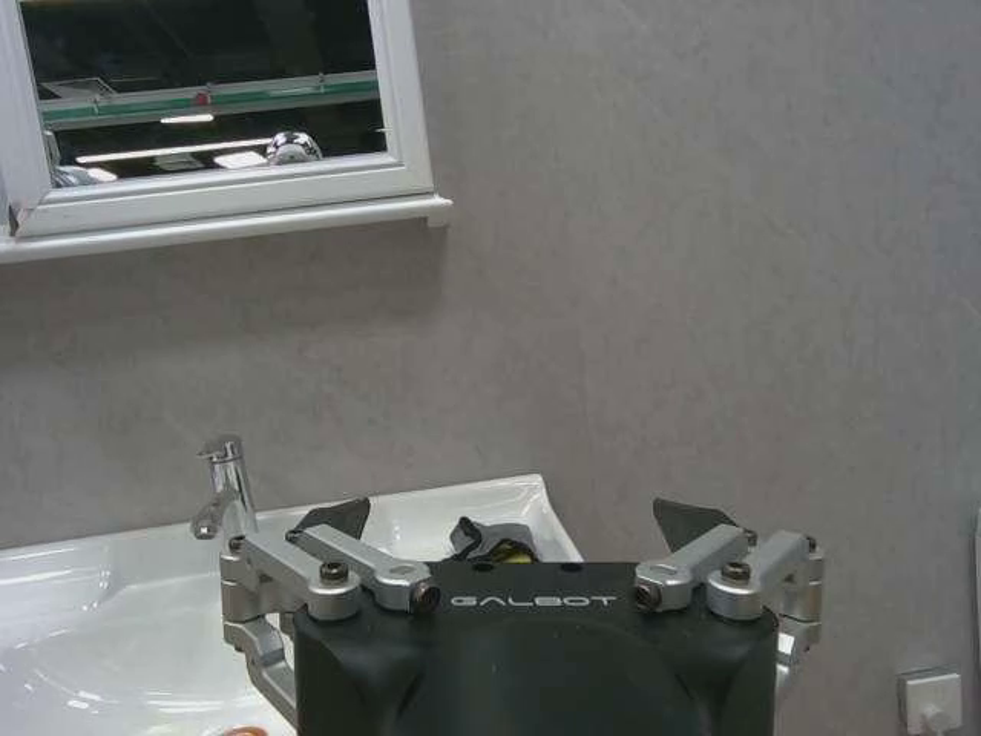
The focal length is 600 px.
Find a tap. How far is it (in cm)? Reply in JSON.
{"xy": [223, 505], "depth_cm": 71.0}
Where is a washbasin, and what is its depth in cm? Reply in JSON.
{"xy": [114, 650], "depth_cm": 70.4}
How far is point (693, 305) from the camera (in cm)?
87.4
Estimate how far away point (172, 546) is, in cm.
80.7
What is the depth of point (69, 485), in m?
0.81
